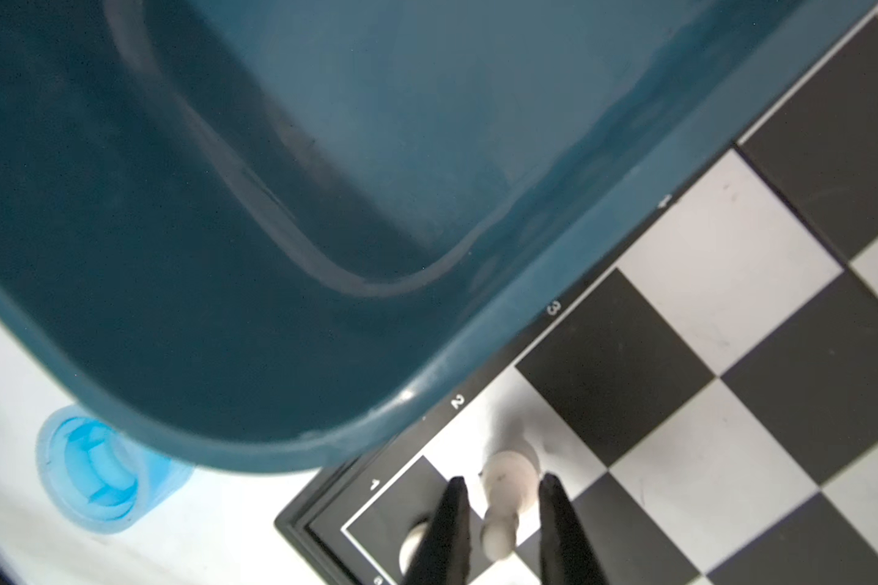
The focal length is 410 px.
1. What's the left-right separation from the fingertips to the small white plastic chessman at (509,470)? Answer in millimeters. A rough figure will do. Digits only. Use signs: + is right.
4
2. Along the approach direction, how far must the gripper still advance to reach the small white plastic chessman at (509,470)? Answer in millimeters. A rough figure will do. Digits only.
10
